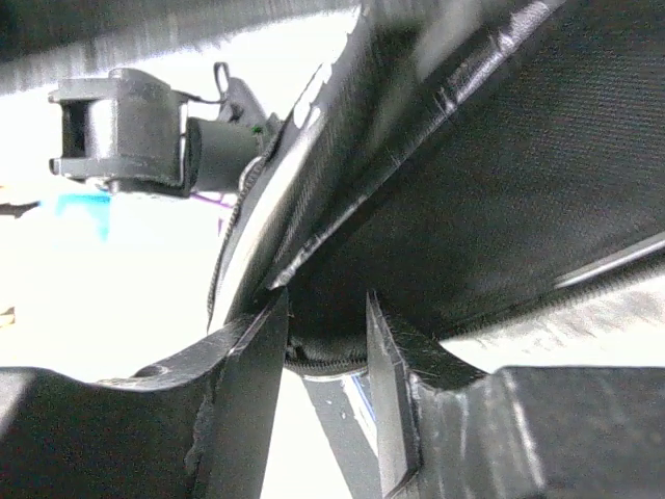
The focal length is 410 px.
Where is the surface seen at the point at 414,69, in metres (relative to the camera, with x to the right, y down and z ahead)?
(0.016, -0.039, 0.089)

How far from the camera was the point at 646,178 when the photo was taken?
0.13 m

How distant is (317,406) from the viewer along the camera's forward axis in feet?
1.00

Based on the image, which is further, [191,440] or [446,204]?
[446,204]

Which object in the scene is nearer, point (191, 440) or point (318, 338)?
point (191, 440)

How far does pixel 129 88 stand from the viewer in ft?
0.89

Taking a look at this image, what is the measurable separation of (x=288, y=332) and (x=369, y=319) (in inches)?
1.49

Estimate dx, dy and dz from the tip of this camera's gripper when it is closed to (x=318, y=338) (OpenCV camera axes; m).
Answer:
(-0.003, 0.016, 0.006)

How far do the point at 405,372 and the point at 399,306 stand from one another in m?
0.08

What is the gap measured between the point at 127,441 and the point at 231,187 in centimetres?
31.3

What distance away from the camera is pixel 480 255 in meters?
0.14

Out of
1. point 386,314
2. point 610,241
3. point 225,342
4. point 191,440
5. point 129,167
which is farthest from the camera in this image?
point 129,167

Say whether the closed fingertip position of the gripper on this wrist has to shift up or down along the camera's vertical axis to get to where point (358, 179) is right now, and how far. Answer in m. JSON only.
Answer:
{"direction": "up", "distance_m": 0.036}

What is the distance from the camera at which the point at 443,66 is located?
8.8 cm

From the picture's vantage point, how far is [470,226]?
0.437ft

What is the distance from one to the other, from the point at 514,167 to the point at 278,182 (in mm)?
68

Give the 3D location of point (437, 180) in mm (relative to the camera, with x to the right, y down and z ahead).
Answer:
(28, -19, 118)

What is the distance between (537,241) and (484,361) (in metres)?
0.09

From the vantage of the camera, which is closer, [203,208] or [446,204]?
[446,204]

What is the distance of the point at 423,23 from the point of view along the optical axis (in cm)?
8.3

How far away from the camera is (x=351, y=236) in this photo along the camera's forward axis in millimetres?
127

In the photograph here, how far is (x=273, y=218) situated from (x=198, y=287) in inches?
16.42

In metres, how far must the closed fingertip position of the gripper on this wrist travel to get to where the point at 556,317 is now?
0.10

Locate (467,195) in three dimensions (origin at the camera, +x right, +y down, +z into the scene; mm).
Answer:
(38, -16, 124)

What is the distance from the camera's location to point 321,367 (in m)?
0.16

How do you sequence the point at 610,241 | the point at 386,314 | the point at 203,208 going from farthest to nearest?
the point at 203,208
the point at 610,241
the point at 386,314

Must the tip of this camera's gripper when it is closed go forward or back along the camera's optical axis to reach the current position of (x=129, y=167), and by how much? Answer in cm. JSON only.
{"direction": "forward", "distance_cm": 12.2}
